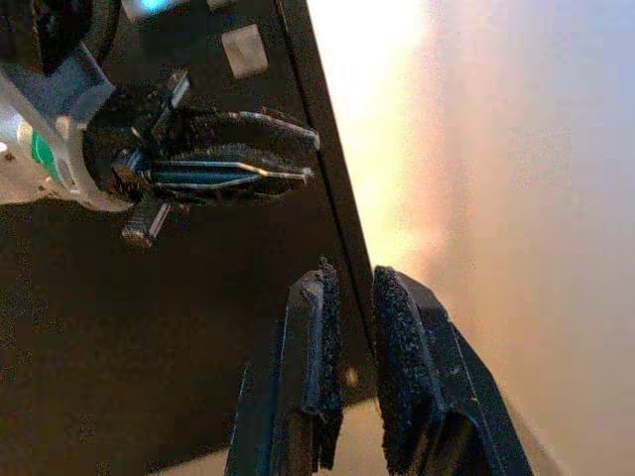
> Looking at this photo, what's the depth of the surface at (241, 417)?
The depth is 0.07 metres.
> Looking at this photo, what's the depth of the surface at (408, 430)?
The depth is 0.07 metres.
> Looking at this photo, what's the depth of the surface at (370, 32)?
The depth is 0.51 metres.
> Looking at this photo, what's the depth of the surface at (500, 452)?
The depth is 0.06 metres.
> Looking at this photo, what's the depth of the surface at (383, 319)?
The depth is 0.09 metres.
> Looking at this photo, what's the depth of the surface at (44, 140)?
The depth is 0.17 metres.
